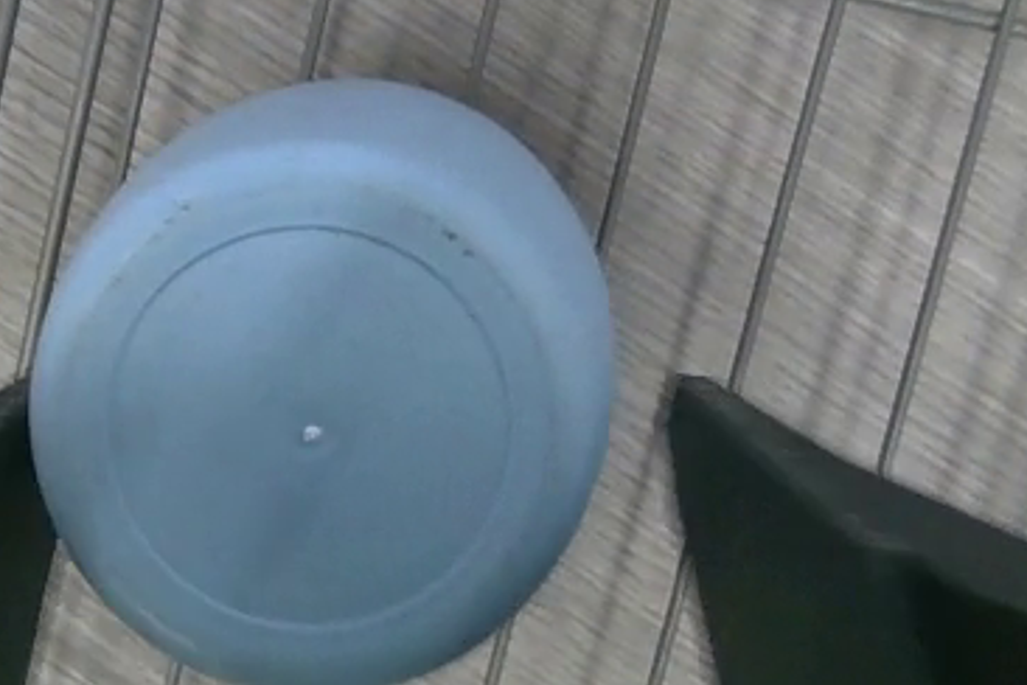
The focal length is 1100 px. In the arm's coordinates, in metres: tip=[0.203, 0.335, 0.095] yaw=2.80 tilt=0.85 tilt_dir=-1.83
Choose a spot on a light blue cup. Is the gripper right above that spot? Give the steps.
Light blue cup: pixel (324, 380)
Spot straight below the gripper: (368, 400)
Gap right in the picture ≈ 0.002 m
Gap up in the picture ≈ 0.010 m
Picture right, in the arm's axes = (cos(yaw), sin(yaw)) = (cos(2.80), sin(2.80)) = (-0.942, 0.335)
Picture up, in the arm's axes = (-sin(yaw), cos(yaw)) = (-0.335, -0.942)
Move = gap right × picture right + gap up × picture up = 0.002 × (-0.942, 0.335) + 0.010 × (-0.335, -0.942) = (-0.005, -0.009) m
Target = tip + move = (0.203, 0.335) + (-0.005, -0.009) = (0.198, 0.326) m
Length of the move = √((-0.005)² + (-0.009)²) = 0.010 m
Lined up (within 0.02 m)? 0.010 < 0.02, so yes
